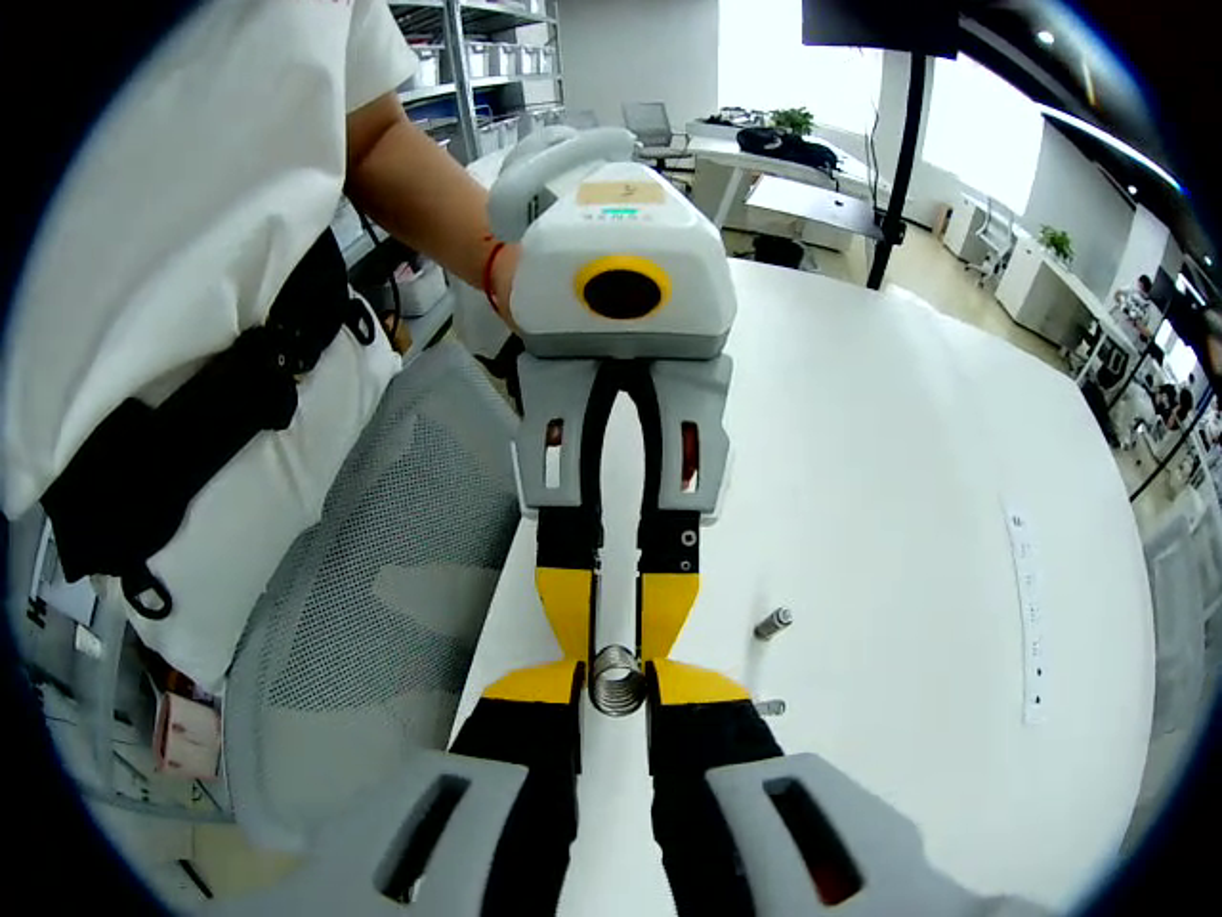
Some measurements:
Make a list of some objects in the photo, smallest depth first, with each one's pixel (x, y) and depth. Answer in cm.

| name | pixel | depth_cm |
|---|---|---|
| gray mesh chair | [356, 656] | 23.6 |
| small metal cylinder | [779, 619] | 24.8 |
| white desk | [825, 207] | 66.1 |

